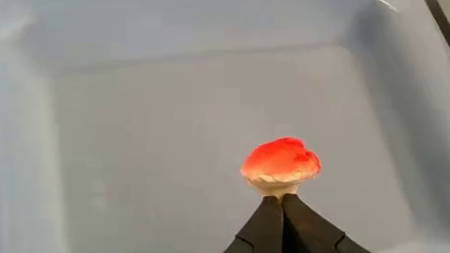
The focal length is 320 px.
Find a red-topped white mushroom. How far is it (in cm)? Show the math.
Pixel: (280, 164)
Edge pixels: (255, 187), (303, 146)
Size in pixels = √((303 - 255)² + (187 - 146)²) = 63 px
Actual size ≈ 2.2 cm
Distance = focal length × actual size / size in pixels = 320 × 2.2 / 63 = 11.2 cm
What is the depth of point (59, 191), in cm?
19.4
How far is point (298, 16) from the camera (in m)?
0.218
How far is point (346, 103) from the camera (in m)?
0.249
